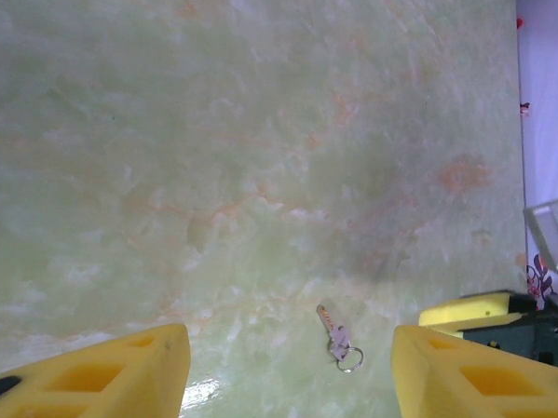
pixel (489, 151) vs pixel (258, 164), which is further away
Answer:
Pixel (489, 151).
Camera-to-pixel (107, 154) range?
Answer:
0.182 m.
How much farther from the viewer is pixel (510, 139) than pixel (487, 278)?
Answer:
0.103 m.
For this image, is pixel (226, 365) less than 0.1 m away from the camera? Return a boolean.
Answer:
False
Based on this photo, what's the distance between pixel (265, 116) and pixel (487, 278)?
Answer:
0.435 m.
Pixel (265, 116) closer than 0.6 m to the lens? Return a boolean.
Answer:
True
